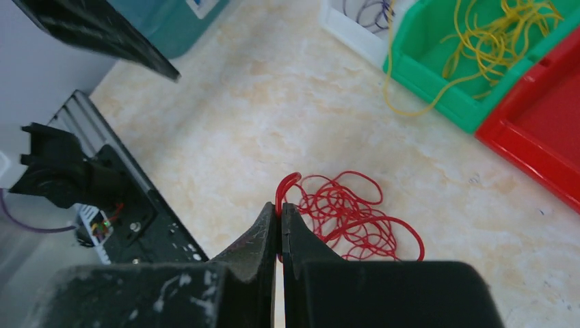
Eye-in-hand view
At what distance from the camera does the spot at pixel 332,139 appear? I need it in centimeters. roughly 36.7 cm
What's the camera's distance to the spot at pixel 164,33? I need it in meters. roughly 0.472 m
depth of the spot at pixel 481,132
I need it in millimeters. roughly 270 mm
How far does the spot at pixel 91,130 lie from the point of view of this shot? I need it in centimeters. roughly 57.1 cm
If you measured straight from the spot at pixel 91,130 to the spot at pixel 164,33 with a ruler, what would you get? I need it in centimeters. roughly 25.3 cm
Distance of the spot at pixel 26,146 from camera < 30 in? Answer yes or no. yes
